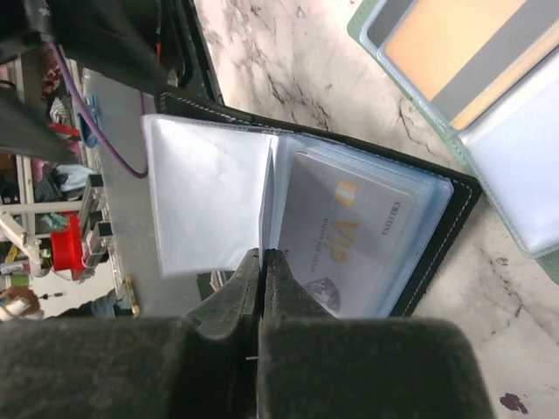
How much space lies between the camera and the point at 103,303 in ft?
3.329

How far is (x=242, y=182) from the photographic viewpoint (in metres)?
0.162

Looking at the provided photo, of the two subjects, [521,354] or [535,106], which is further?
[521,354]

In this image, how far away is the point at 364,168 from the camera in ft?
0.456

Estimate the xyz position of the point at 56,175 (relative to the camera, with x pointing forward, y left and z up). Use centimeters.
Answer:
(182.3, 121.6, 19.9)

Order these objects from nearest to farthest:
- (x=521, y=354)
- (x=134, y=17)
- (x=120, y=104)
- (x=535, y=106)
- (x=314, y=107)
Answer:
(x=535, y=106) < (x=521, y=354) < (x=314, y=107) < (x=134, y=17) < (x=120, y=104)

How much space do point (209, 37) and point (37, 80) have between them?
2.725 metres

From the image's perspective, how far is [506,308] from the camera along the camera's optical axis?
0.142 m

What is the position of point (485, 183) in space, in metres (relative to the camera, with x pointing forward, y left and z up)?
(0.132, -0.079, 0.011)

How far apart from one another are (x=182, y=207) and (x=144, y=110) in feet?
1.205

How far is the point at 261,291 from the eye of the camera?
0.100 m

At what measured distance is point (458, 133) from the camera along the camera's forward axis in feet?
0.463

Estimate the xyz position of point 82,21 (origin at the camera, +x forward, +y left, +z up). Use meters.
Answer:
(0.188, 0.111, 0.106)

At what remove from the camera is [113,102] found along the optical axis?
628 millimetres

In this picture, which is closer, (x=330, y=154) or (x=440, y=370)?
(x=440, y=370)

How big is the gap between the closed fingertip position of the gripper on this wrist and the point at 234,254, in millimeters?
40

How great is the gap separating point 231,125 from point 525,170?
0.391 feet

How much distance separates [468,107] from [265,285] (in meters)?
0.105

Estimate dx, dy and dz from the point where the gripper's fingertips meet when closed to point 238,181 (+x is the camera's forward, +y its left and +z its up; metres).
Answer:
(0.013, 0.015, 0.034)

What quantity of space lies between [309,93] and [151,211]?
357mm

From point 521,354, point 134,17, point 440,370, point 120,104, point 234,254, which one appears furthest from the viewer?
point 120,104

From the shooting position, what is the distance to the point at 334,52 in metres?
0.204

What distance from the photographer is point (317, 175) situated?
14.7 centimetres

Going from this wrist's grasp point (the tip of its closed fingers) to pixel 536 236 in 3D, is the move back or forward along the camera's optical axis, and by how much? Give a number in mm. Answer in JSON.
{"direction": "back", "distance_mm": 27}

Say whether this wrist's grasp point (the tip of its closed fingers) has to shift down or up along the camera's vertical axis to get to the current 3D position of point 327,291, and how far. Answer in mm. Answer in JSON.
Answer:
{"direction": "down", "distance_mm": 19}

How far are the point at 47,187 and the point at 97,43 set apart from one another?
1942 mm

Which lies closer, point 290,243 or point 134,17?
point 290,243
